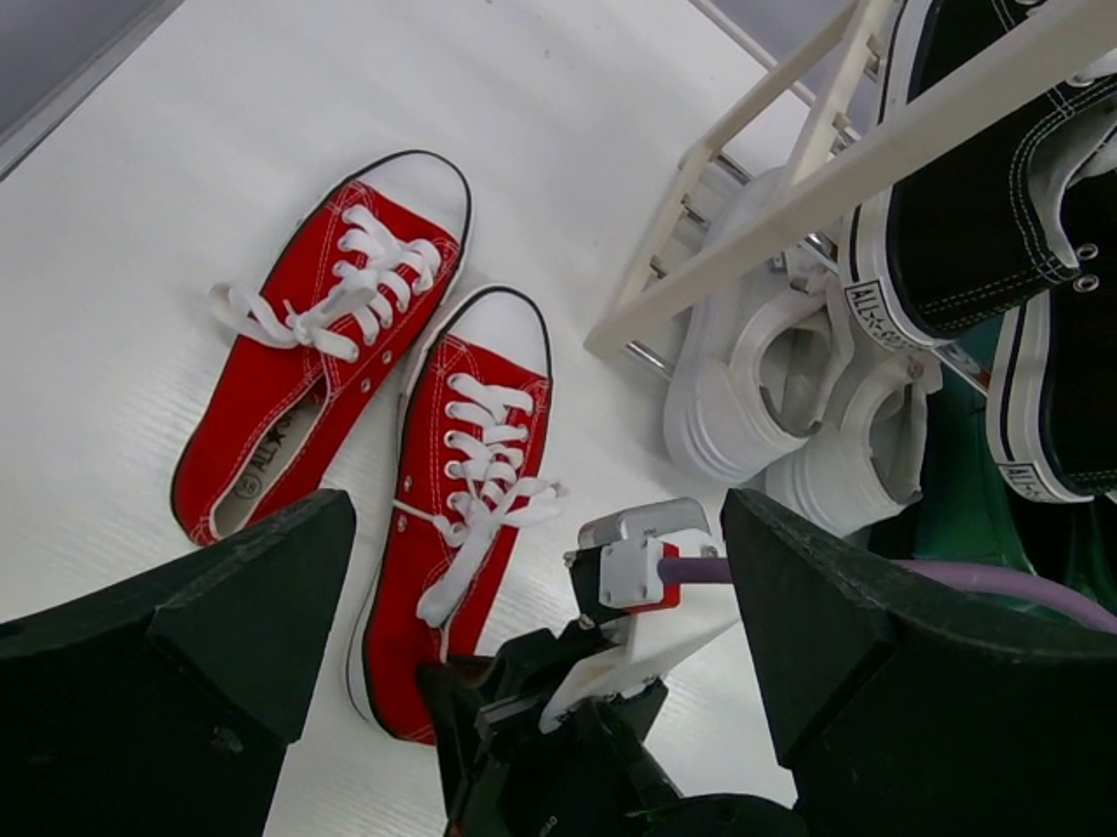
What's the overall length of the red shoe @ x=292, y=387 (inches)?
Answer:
Approximately 9.2 inches
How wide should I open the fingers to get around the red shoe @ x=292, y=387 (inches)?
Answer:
Approximately 3.5 inches
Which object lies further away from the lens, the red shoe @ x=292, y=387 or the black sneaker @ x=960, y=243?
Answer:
The red shoe
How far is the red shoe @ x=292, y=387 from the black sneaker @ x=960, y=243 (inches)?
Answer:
Approximately 11.3 inches
